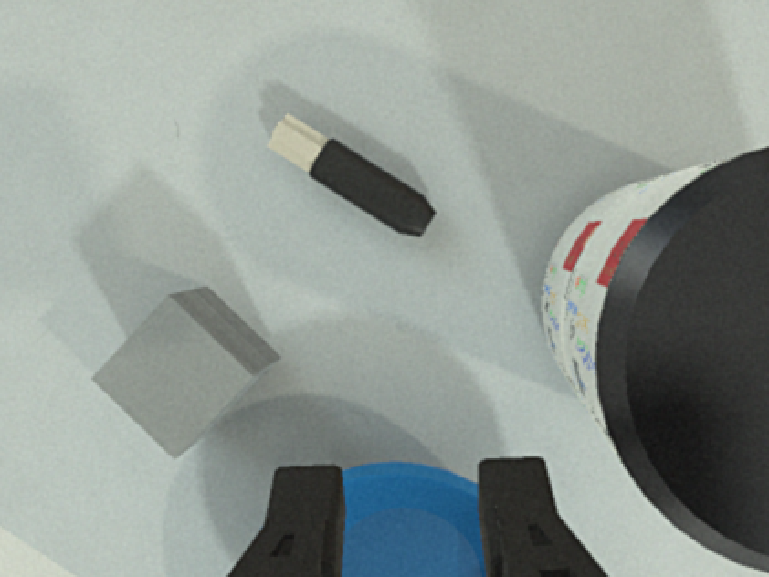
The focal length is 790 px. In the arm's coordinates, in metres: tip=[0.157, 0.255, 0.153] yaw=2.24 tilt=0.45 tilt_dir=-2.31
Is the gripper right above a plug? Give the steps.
Plug: pixel (353, 178)
Going straight down, the gripper lands at: (442, 347)
Gap right in the picture: about -0.023 m
Gap up in the picture: about 0.053 m
Picture right, in the arm's axes = (cos(yaw), sin(yaw)) = (cos(2.24), sin(2.24)) = (-0.620, 0.784)
Picture up, in the arm's axes = (-sin(yaw), cos(yaw)) = (-0.784, -0.620)
Move = gap right * picture right + gap up * picture up = -0.023 * (-0.620, 0.784) + 0.053 * (-0.784, -0.620) = (-0.027, -0.051) m
New position = tip + move = (0.157, 0.255) + (-0.027, -0.051) = (0.130, 0.204) m
Distance to move = sqrt((-0.027)^2 + (-0.051)^2) = 0.058 m
Lined up (within 0.02 m)? 0.058 >= 0.02, so no
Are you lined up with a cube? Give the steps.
Cube: pixel (185, 367)
Going straight down, the gripper lands at: (442, 347)
Gap right in the picture: about -0.069 m
Gap up in the picture: about 0.001 m
Picture right, in the arm's axes = (cos(yaw), sin(yaw)) = (cos(2.24), sin(2.24)) = (-0.620, 0.784)
Picture up, in the arm's axes = (-sin(yaw), cos(yaw)) = (-0.784, -0.620)
Move = gap right * picture right + gap up * picture up = -0.069 * (-0.620, 0.784) + 0.001 * (-0.784, -0.620) = (0.042, -0.055) m
New position = tip + move = (0.157, 0.255) + (0.042, -0.055) = (0.199, 0.200) m
Distance to move = sqrt(0.042^2 + (-0.055)^2) = 0.069 m
Lined up (within 0.02 m)? 0.069 >= 0.02, so no
